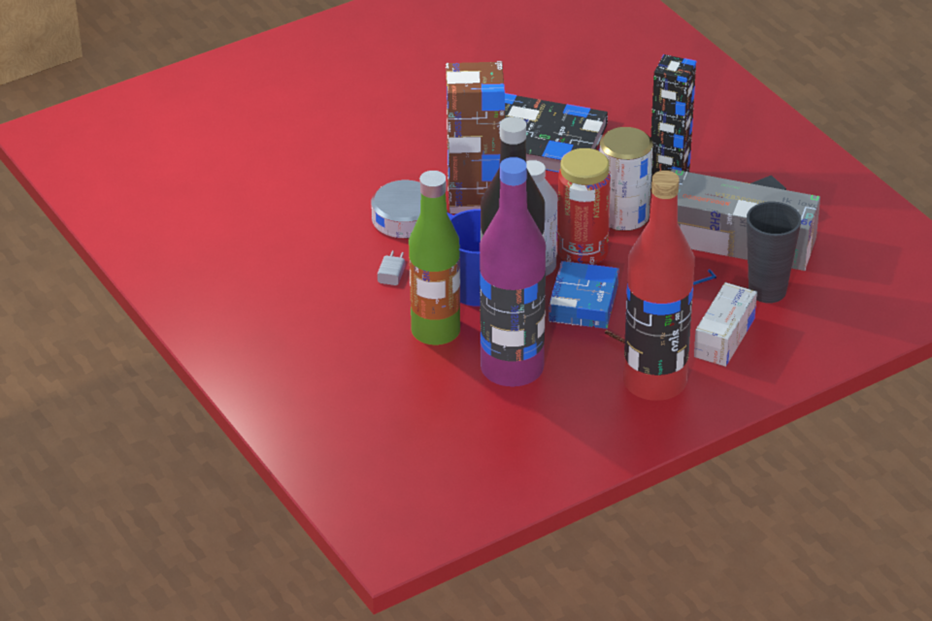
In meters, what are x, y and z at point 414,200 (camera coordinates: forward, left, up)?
(3.331, 0.066, 0.140)

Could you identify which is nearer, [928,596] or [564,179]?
[564,179]

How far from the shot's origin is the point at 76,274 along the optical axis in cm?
447.2

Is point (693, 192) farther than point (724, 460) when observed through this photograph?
No

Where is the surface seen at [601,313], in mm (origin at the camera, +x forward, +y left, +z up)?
(3178, -164, -4)

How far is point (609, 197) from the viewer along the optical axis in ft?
10.602

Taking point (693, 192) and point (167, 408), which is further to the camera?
point (167, 408)

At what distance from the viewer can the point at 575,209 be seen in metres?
3.218

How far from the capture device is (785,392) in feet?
10.179

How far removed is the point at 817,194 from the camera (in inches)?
133.50

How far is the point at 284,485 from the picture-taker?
117.68 inches

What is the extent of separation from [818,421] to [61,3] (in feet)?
5.434

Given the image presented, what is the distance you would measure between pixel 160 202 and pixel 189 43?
1.653 meters

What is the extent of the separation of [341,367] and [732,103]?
2.417 ft

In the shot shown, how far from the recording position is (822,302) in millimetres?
3227

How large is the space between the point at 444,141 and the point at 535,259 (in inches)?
20.60

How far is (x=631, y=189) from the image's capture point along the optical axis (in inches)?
129.46
